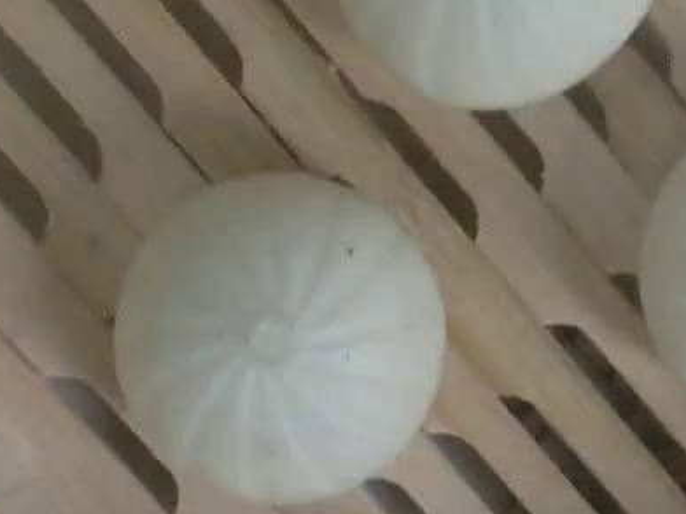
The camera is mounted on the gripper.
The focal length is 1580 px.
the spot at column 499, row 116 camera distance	271 mm
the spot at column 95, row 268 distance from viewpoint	274 mm
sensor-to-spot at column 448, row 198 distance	275 mm
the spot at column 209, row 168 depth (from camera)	274 mm
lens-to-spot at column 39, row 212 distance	275 mm
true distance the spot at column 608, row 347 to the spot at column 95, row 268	88 mm
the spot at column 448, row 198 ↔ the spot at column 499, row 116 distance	17 mm
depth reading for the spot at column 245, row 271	239 mm
